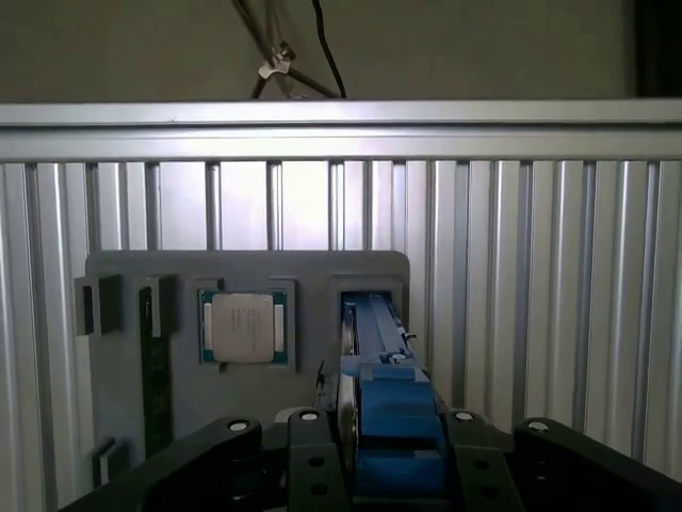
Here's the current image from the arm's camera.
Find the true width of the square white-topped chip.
3.7 cm

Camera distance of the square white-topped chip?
25.1 cm

